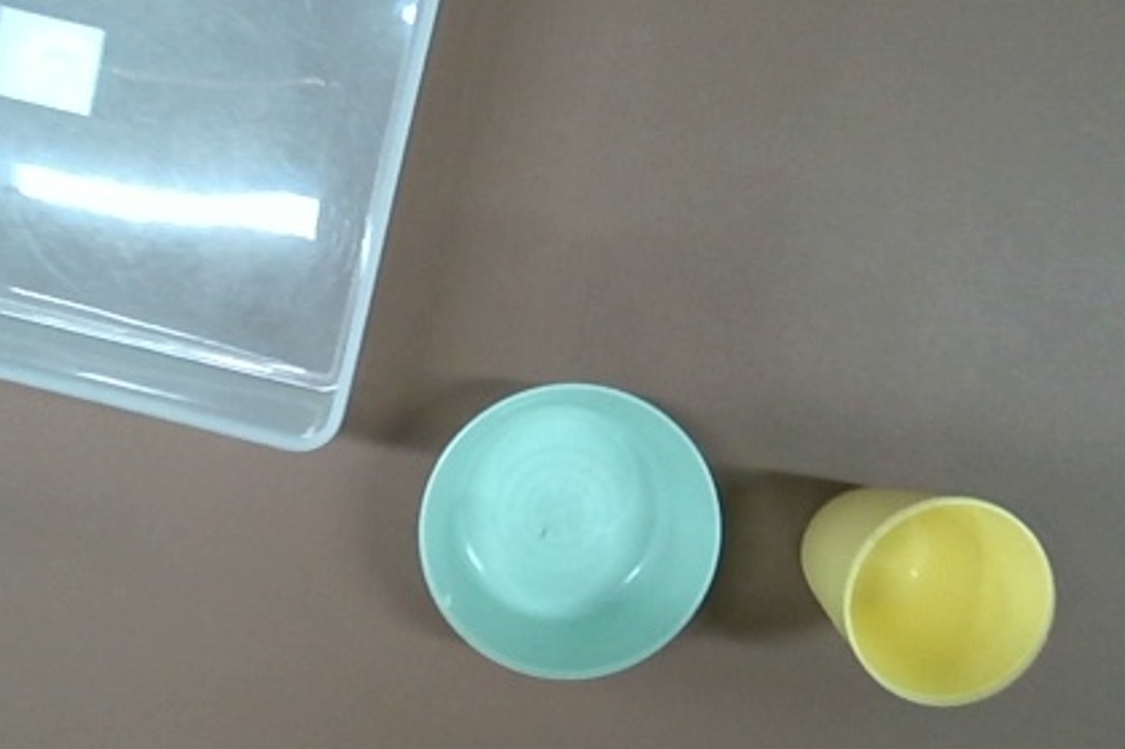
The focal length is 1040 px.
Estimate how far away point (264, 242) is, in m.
0.440
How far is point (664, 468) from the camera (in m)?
0.442
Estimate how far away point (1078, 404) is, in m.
0.445
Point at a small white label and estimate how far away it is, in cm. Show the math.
Position in the image: (44, 63)
Edges: (33, 104), (53, 20)
Apparent size = sqrt((53 - 33)^2 + (104 - 20)^2) = 86 px
Actual size ≈ 3.5 cm
Distance from the camera = focal length * actual size / apparent size = 1040 * 3.5 / 86 = 42.3 cm
